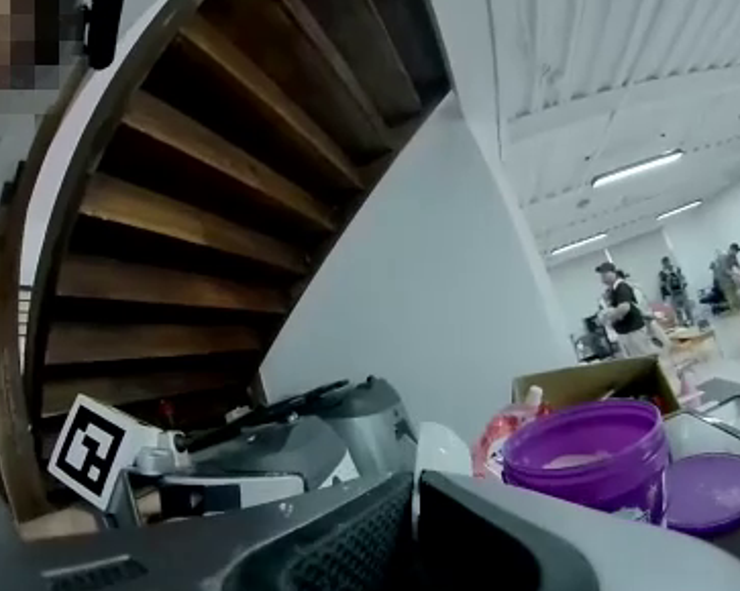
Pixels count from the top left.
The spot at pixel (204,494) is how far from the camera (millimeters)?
183
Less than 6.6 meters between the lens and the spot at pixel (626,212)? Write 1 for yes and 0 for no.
1
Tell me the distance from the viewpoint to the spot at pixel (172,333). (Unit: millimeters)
1352
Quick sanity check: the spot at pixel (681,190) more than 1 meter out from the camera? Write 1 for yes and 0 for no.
1
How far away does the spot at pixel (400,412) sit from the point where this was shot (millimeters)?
1280
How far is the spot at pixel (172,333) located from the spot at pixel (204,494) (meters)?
1.426
